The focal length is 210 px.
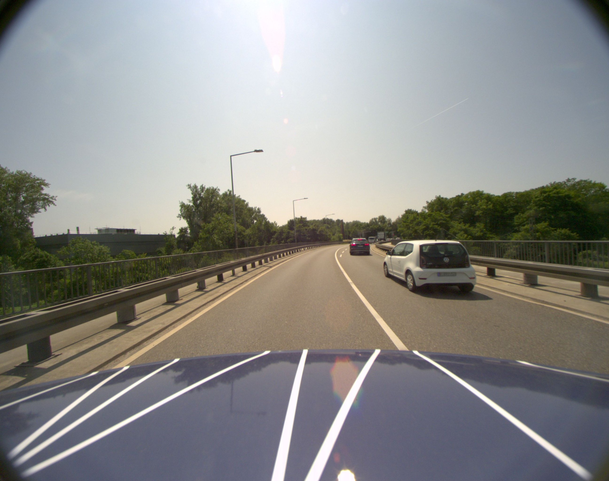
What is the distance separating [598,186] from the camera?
6402 cm

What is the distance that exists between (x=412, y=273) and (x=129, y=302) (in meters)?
6.35

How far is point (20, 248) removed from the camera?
191ft

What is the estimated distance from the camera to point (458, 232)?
63.8m

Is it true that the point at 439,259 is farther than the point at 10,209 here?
No

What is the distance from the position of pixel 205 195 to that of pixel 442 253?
3403 inches

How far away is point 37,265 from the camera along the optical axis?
50387 mm

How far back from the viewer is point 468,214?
7489 centimetres

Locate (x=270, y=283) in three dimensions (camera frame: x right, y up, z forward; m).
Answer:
(-1.41, -1.63, 8.61)

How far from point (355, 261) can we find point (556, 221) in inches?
3060

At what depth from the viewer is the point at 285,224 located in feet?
237

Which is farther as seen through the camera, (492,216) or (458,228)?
(492,216)

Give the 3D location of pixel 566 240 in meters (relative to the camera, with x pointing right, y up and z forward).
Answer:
(61.36, 0.64, 50.30)

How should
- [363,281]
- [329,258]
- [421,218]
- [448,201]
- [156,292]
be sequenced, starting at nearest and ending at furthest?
[156,292] < [363,281] < [329,258] < [421,218] < [448,201]

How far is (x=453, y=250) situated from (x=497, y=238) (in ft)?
258

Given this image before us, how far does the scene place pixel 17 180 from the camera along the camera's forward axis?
62.9 meters

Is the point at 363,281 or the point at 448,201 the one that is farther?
the point at 448,201

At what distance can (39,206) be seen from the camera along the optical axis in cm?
6667

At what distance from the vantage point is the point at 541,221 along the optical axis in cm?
6051

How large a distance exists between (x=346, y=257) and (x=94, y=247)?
5848cm

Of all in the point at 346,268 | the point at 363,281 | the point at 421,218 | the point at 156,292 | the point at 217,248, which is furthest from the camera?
the point at 421,218

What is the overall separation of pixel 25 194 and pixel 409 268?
4102 inches

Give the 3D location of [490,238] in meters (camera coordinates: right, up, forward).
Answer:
(55.98, 1.48, 64.91)
